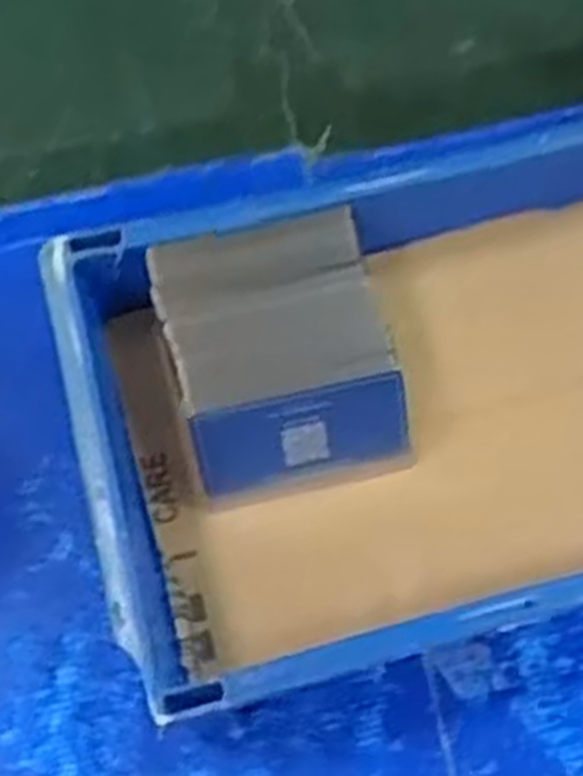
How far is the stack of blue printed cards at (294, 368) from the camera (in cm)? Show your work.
Endpoints: (252, 227), (307, 474)
Actual size ≈ 10.9 cm
Size in the image = √((307 - 252)² + (474 - 227)²) = 253 px
Focal length ≈ 1140 px
Depth = focal length × actual size / size in the image = 1140 × 10.9 / 253 = 49.1 cm
